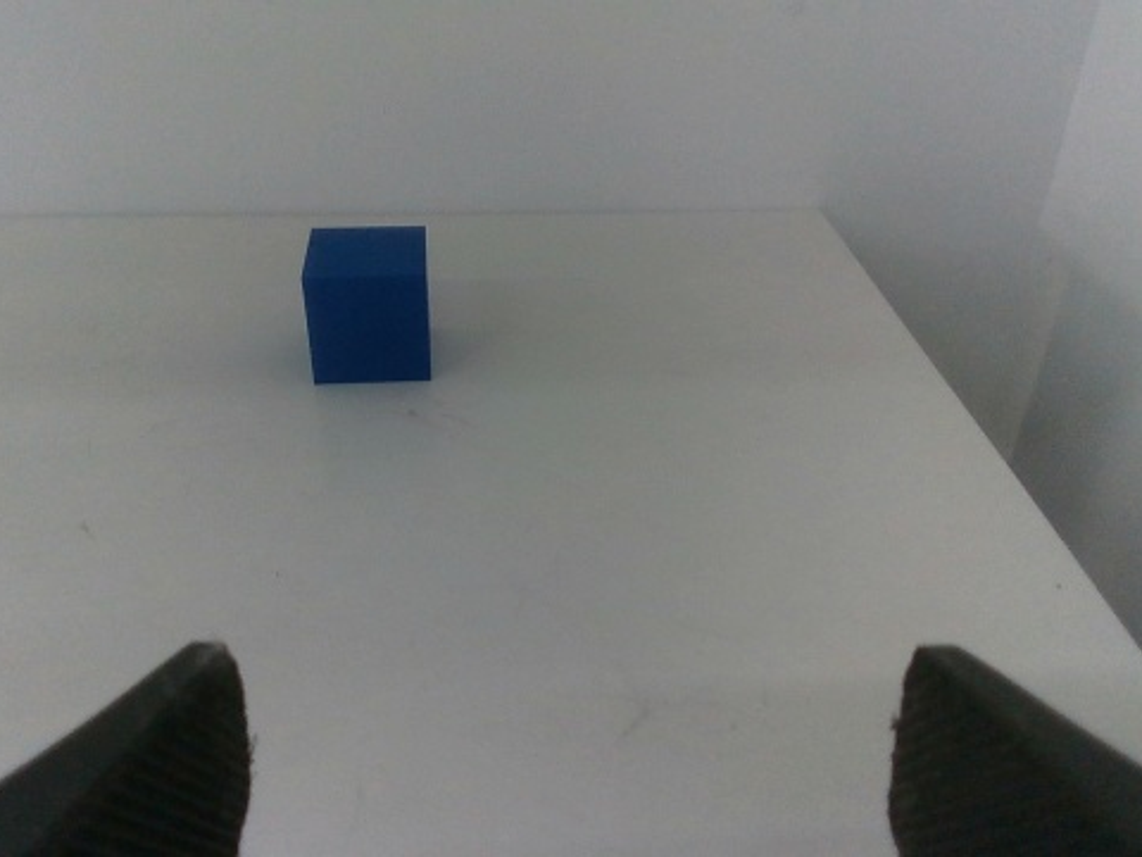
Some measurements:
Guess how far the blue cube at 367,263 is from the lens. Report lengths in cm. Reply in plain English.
In camera coordinates, the blue cube at 367,263 has a depth of 45.2cm.
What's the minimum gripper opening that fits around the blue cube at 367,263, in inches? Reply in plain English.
The estimated width of the blue cube at 367,263 is 2.0in.
